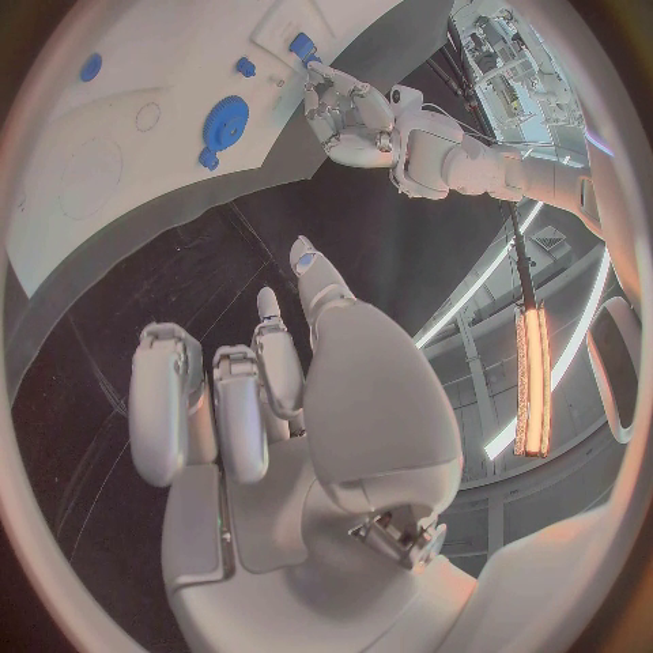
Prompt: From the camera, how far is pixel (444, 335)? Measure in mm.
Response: 2629

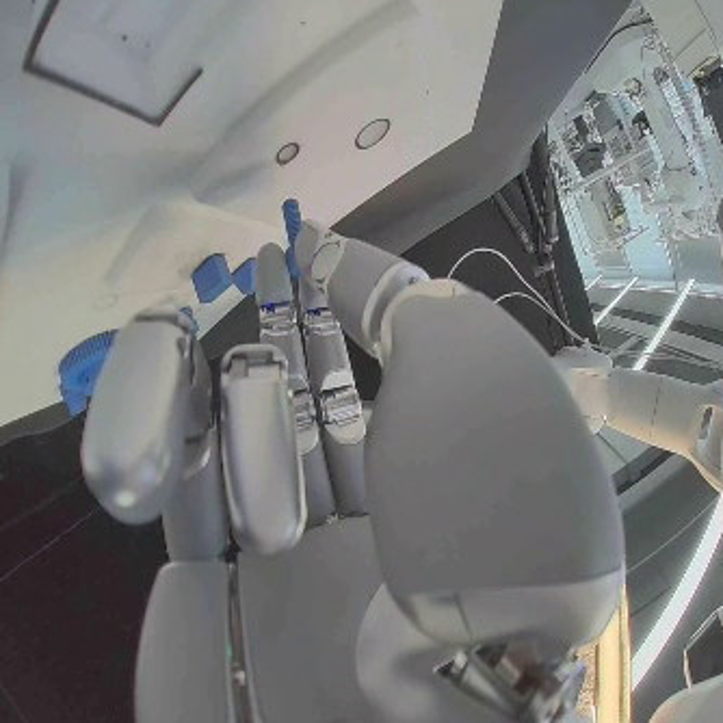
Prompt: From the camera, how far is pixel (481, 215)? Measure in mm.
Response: 600

